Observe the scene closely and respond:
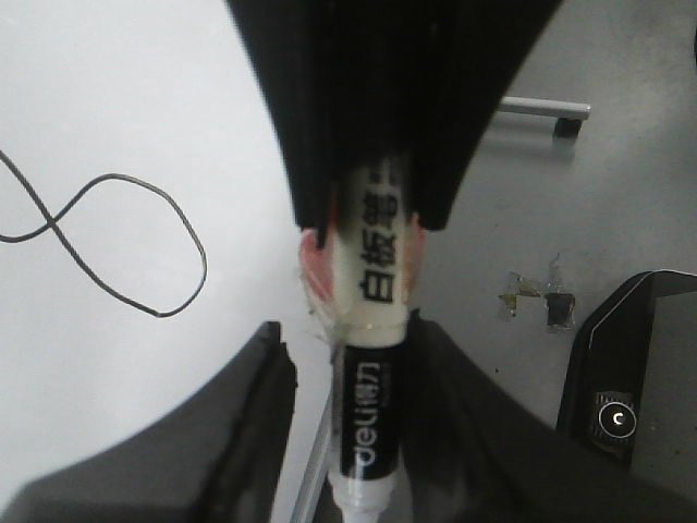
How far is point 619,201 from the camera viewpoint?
3.800ft

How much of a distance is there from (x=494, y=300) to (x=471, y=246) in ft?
0.442

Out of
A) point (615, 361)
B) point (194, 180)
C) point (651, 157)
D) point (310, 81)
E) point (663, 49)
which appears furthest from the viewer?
point (663, 49)

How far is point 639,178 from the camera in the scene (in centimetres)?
116.6

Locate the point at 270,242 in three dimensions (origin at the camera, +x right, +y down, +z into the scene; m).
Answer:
(-0.054, 0.003, 0.368)

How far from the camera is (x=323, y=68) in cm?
7.6

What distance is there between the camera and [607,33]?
4.324 ft

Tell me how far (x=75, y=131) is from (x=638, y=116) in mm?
1248

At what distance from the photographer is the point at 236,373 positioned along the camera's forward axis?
0.300 feet

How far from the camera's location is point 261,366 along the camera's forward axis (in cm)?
9.4

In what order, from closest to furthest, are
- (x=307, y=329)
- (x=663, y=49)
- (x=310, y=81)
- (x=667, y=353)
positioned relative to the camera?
(x=310, y=81), (x=307, y=329), (x=667, y=353), (x=663, y=49)

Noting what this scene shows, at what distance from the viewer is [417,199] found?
0.315ft

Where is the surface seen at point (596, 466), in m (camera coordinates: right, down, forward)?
(0.029, 0.027, 0.062)

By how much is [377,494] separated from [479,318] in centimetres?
105.7

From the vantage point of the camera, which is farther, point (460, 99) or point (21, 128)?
point (21, 128)

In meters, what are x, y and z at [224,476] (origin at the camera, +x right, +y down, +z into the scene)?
(-0.014, 0.028, 0.062)

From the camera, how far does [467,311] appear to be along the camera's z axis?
3.752 ft

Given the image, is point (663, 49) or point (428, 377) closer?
point (428, 377)

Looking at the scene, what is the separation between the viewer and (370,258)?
99mm

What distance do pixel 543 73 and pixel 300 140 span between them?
1.389 metres

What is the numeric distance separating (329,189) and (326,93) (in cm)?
1.7

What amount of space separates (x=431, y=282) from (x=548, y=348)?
27.3 cm

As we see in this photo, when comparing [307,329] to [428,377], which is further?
[307,329]
